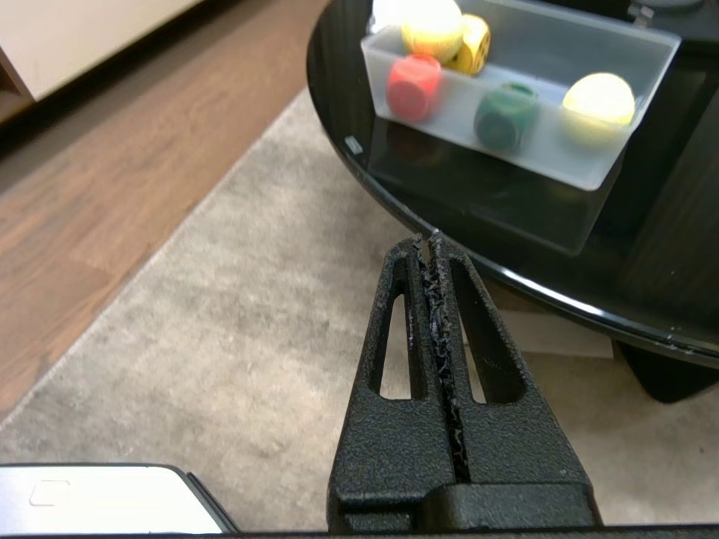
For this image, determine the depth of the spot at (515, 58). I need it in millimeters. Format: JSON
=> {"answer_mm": 533}
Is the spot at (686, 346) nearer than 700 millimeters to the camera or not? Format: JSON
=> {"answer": true}
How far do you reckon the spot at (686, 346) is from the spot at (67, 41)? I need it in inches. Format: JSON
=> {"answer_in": 53.6}
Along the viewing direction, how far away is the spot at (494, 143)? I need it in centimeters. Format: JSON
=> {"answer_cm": 45.3}
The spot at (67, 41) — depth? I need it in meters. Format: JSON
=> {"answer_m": 1.159}
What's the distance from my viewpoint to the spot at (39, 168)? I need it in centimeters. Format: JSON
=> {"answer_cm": 116.2}
